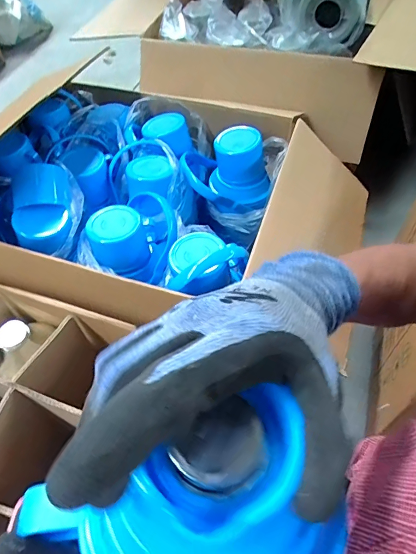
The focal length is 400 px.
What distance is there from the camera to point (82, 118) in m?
0.96

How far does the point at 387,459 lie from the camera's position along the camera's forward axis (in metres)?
0.36

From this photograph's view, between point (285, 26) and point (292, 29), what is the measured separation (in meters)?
0.04

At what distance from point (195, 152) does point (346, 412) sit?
2.284ft

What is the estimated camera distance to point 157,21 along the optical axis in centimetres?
125.8

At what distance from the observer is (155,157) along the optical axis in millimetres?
844

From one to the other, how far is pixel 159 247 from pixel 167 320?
2.078 feet

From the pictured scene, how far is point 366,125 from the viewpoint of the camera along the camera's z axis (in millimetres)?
1102

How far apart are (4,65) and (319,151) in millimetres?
2021

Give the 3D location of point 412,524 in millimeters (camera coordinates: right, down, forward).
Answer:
(127, 154, 246)

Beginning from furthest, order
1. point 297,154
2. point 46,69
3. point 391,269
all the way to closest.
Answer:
point 46,69
point 297,154
point 391,269

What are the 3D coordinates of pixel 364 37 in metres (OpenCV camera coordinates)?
(0.435, -0.666, 1.104)

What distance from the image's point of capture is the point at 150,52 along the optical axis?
3.852 ft

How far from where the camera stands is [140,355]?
16.2 cm

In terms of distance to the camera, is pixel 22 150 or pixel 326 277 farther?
pixel 22 150

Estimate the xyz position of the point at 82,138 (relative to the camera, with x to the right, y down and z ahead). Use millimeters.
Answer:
(-279, -307, 880)

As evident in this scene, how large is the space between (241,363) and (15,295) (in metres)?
0.68

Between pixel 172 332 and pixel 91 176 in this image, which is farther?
pixel 91 176

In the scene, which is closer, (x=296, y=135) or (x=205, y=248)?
(x=205, y=248)

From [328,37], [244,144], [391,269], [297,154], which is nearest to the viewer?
[391,269]

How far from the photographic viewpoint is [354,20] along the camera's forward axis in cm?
104.6

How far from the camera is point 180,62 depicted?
1.15 m

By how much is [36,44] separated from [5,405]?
7.496ft
